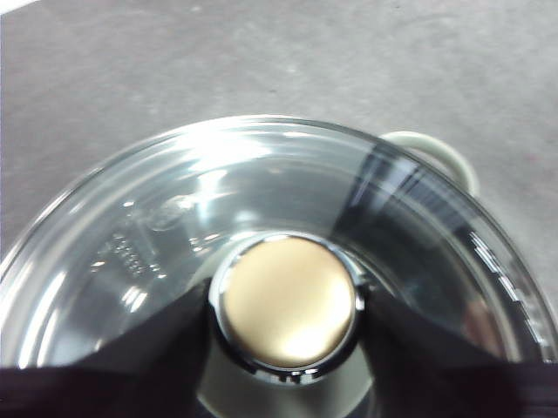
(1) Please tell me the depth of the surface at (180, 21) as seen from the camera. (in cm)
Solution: 47.4
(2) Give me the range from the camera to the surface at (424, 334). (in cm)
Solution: 9.0
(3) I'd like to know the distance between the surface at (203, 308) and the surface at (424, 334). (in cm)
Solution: 6.0
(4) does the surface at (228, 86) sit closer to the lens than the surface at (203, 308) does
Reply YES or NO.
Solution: NO
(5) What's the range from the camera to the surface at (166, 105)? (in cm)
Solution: 40.6
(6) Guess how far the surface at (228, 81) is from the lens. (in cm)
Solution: 42.9
